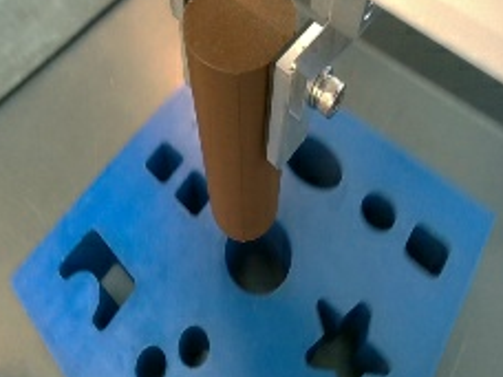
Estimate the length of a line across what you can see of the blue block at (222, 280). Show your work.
Physical span ≈ 24.5 cm
Endpoints: (64, 218), (435, 365)
Span in the image = √((435 − 64)² + (365 − 218)²) = 399 px
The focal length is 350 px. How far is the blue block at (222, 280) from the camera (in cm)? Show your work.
Depth = focal length × physical span / span in the image = 350 × 24.5 / 399 = 21.5 cm
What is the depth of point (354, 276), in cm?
21.2
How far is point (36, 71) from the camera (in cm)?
38.1
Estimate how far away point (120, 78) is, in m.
0.367
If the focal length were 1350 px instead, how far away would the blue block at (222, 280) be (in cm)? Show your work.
Depth = focal length × physical span / span in the image = 1350 × 24.5 / 399 = 82.9 cm
